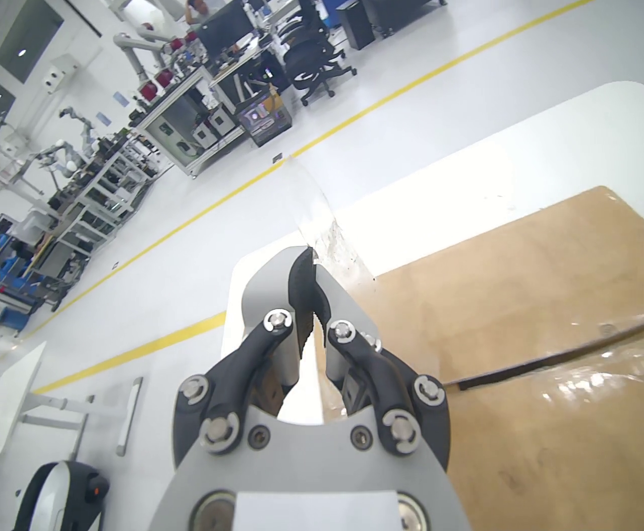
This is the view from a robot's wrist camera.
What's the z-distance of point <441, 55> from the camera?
approximately 1894 mm

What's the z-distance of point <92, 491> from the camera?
approximately 1149 mm

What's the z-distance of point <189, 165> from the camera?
approximately 3116 mm

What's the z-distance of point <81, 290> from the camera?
approximately 3299 mm

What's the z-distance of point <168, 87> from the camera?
approximately 2945 mm

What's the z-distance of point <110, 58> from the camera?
approximately 4185 mm

